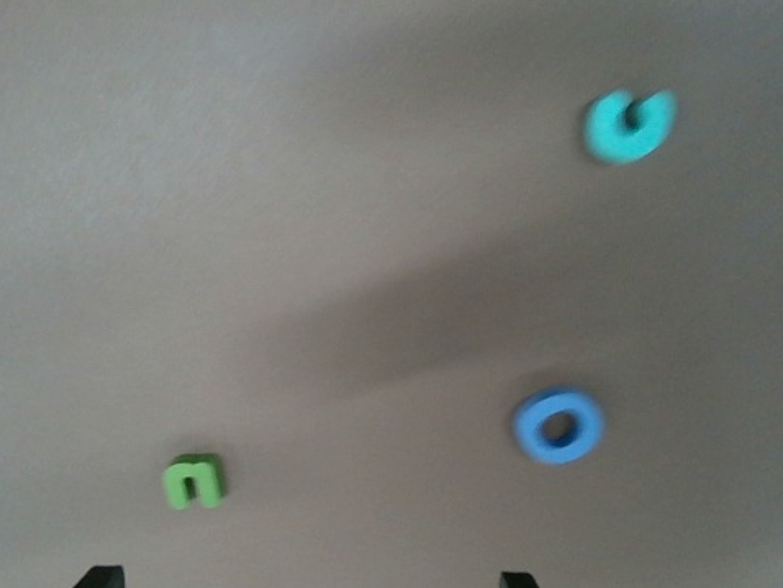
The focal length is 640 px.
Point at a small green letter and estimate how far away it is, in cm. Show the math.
Location: (195, 480)
Endpoints: (162, 482), (223, 479)
Span in the image = sqrt((223 - 162)^2 + (482 - 479)^2) = 61 px
Real span ≈ 2.7 cm
Depth = focal length * real span / span in the image = 640 * 2.7 / 61 = 28.3 cm
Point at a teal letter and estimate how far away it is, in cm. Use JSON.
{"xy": [626, 123], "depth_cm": 22.1}
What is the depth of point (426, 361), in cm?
26.2
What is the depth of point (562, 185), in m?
0.232
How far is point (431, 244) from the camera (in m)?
0.243
